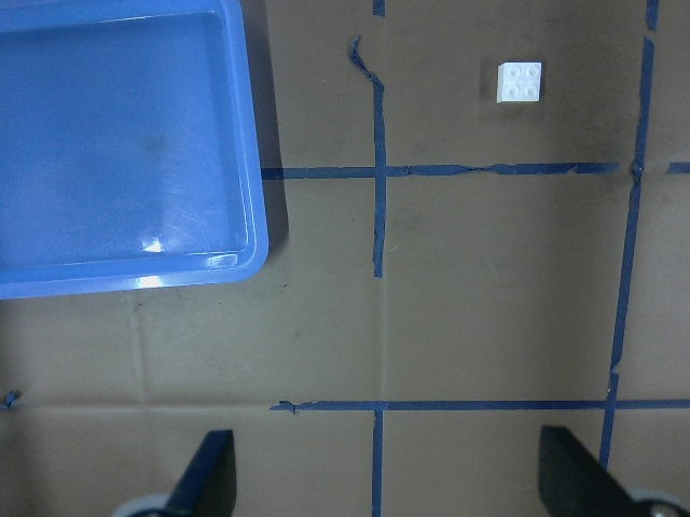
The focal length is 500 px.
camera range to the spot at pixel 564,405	0.515 m
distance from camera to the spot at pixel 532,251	0.481 m
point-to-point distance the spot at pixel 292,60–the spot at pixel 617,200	0.326 m
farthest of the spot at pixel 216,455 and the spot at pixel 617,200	the spot at pixel 617,200
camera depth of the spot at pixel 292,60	0.447 m
